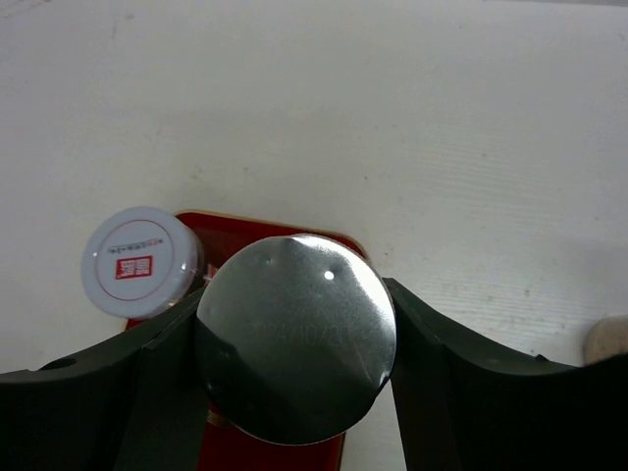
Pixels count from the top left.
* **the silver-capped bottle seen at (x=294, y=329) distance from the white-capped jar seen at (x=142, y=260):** 131 millimetres
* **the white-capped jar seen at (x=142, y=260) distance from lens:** 204 millimetres
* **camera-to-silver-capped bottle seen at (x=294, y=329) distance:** 105 millimetres
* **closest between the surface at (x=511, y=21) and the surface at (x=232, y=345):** the surface at (x=232, y=345)
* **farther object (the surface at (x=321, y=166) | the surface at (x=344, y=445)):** the surface at (x=321, y=166)
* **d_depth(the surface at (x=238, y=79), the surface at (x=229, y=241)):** 50 millimetres
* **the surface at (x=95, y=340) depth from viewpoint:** 294 millimetres
